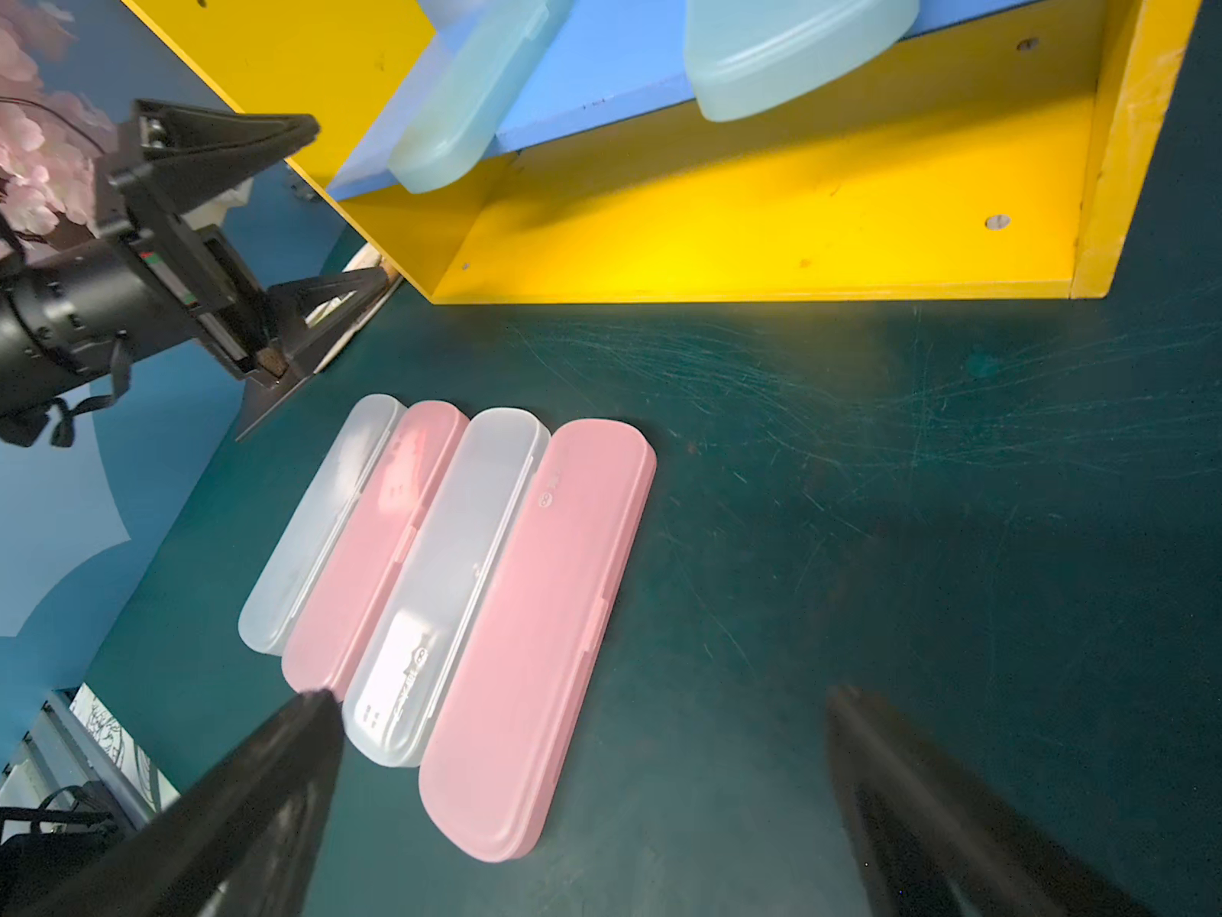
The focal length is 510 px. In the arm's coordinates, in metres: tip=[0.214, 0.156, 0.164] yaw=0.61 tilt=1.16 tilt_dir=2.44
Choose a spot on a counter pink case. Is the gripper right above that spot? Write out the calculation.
Counter pink case: pixel (515, 695)
Where the gripper would land: (787, 785)
Error right in the picture ≈ -0.124 m
Error up in the picture ≈ 0.038 m
Picture right, in the arm's axes = (cos(yaw), sin(yaw)) = (cos(0.61), sin(0.61)) = (0.820, 0.573)
Picture up, in the arm's axes = (-sin(yaw), cos(yaw)) = (-0.573, 0.820)
Move = error right * picture right + error up * picture up = -0.124 * (0.820, 0.573) + 0.038 * (-0.573, 0.820) = (-0.123, -0.040) m
New position = tip + move = (0.214, 0.156) + (-0.123, -0.040) = (0.091, 0.116) m
Length of the move = sqrt((-0.123)^2 + (-0.040)^2) = 0.129 m
Lined up (within 0.02 m)? 0.129 >= 0.02, so no
